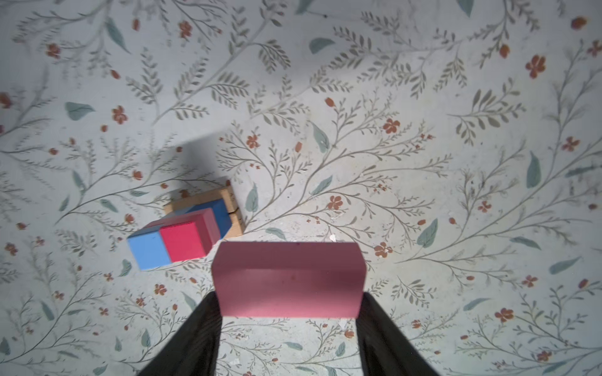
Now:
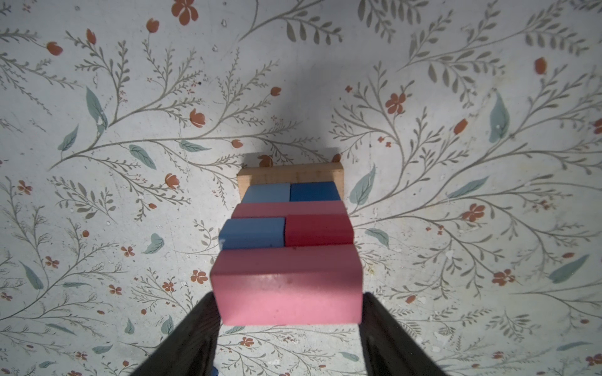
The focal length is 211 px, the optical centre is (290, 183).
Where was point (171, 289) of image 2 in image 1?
[142, 303]
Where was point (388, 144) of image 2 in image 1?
[257, 167]
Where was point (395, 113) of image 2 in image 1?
[254, 147]
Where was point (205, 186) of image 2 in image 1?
[150, 218]
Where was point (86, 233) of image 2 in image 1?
[79, 268]
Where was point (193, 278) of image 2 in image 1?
[156, 291]
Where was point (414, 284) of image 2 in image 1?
hidden
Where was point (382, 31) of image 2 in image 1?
[229, 104]
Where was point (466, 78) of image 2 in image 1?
[288, 118]
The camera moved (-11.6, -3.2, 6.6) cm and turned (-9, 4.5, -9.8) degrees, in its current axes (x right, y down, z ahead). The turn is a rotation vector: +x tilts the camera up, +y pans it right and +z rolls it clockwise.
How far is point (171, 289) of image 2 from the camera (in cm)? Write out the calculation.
Same point in image 1: (142, 303)
Lens distortion: small, but non-square pixels can throw off triangulation
Depth ≈ 21.2 cm
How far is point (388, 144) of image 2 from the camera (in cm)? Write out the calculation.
Same point in image 1: (257, 167)
Lens distortion: small
Corrected for the turn = (257, 167) rotated by (9, -4.5, 9.8) degrees = (245, 125)
Shift in x = 245 − 388 = -143 px
Pixels from centre = 245 − 290 = -45 px
Depth = (focal length × move right − pixels from centre × move ahead) / shift = (211 × (-11.6) − (-45) × 6.6) / (-143) = (-2447.6 − (-297)) / (-143) = -2150.6 / (-143) = 15.0 cm
